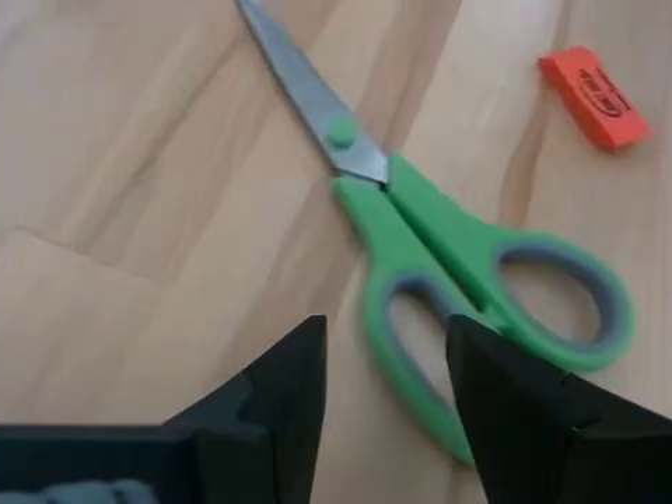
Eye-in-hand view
**Question:** Please tell me the depth of the point at 122,324 as seen from the camera. [centimetres]
**Answer:** 12 cm

**Question:** nearer the camera? the point at 118,161 or the point at 557,168
**Answer:** The point at 118,161

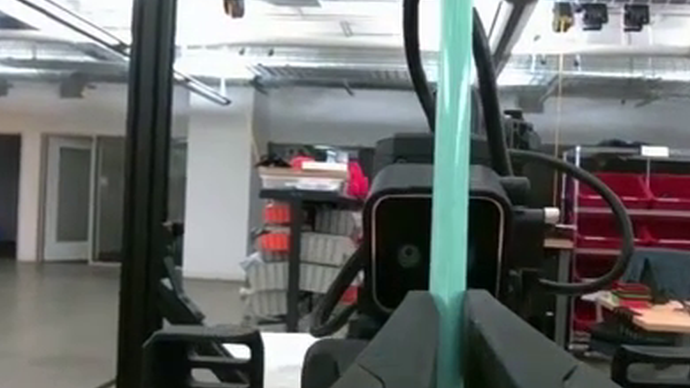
**Question:** Please tell me the depth of the point at 41,64 as seen from the camera. [centimetres]
**Answer:** 506 cm

**Question:** nearer the camera? the point at 41,194 or the point at 581,45
**Answer:** The point at 581,45

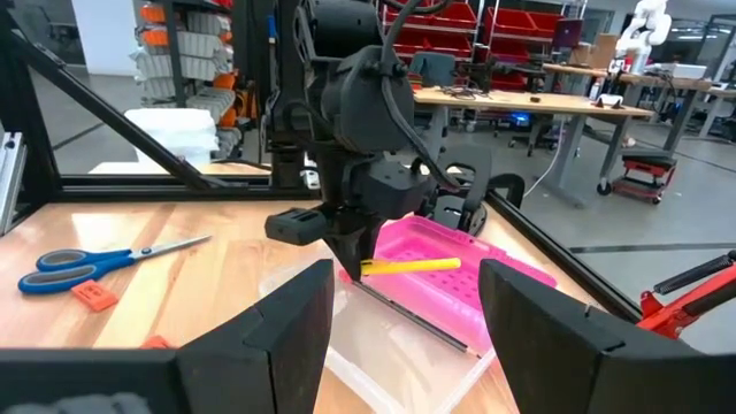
**Question:** Please tell me the depth of the point at 240,93 as seen from the camera. [centimetres]
**Answer:** 353 cm

**Question:** nearer the camera? the point at 528,110 or the point at 377,36
**Answer:** The point at 377,36

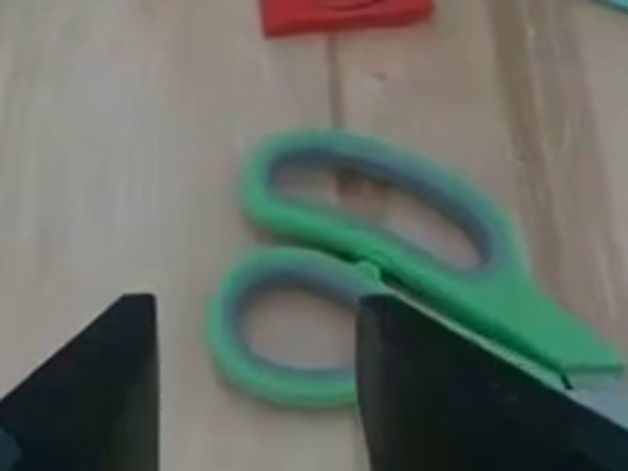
**Question:** Please tell me the depth of the point at 286,356 as seen from the camera. [centimetres]
**Answer:** 23 cm

**Question:** nearer the camera? the point at 225,463 or the point at 24,53
**Answer:** The point at 225,463

